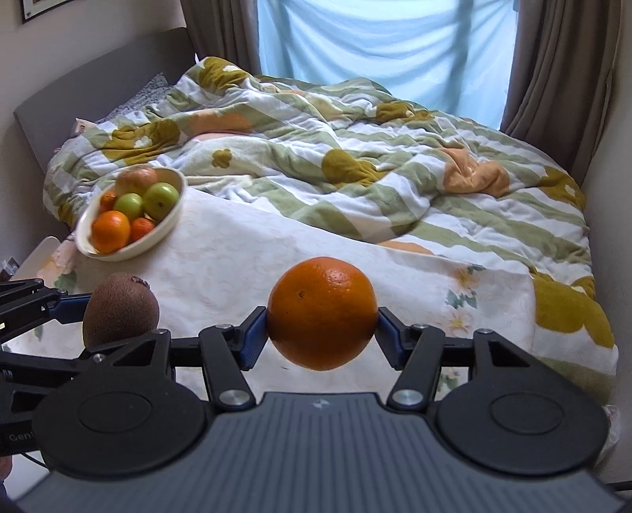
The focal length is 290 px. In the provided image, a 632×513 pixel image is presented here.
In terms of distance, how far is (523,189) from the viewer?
0.677 metres

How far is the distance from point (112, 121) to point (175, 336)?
1092mm

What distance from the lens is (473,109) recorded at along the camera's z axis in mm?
1148

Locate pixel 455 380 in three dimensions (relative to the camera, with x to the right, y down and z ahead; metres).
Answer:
(0.122, 0.124, 0.223)

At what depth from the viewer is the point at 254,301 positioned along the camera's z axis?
291 millimetres

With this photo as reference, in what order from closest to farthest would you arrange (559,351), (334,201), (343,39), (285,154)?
(559,351) → (334,201) → (285,154) → (343,39)

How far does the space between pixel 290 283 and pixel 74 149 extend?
115.5 centimetres

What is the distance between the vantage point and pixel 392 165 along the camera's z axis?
2.468ft

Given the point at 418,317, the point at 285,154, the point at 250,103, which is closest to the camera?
the point at 418,317

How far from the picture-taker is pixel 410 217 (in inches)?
23.93

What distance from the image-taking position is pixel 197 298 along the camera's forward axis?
0.294 m

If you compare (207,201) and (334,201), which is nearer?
(207,201)

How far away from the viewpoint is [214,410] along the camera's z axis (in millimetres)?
51

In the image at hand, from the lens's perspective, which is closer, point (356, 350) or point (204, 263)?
point (356, 350)

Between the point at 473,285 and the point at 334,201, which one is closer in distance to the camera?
the point at 473,285

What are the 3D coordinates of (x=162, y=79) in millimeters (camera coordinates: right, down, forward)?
(-819, -855, 1215)

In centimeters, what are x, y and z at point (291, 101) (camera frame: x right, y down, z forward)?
(-9.1, -46.6, 89.5)

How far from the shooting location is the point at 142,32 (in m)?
1.055

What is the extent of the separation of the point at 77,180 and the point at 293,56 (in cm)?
122.5

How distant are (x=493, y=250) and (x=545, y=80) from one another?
83.7 centimetres

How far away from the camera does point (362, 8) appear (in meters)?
1.036

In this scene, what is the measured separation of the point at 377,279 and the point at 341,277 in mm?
186

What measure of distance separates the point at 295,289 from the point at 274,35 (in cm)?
166.1
